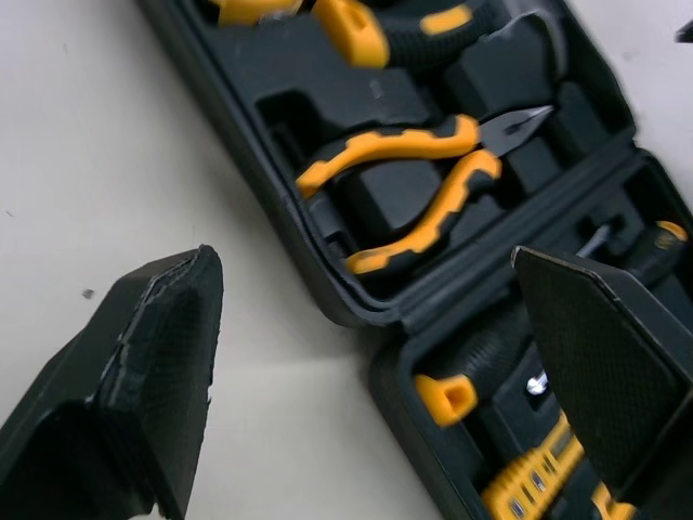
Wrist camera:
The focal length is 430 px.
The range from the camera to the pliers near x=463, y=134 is 19.1 centimetres.
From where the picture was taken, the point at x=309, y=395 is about 15.6 centimetres away.
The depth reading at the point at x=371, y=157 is 17.2 centimetres.
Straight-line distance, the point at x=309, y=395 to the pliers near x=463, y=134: 13.0 centimetres.
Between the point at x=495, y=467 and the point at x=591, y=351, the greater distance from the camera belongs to the point at x=495, y=467.
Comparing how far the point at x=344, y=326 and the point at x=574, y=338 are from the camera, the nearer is the point at x=574, y=338.
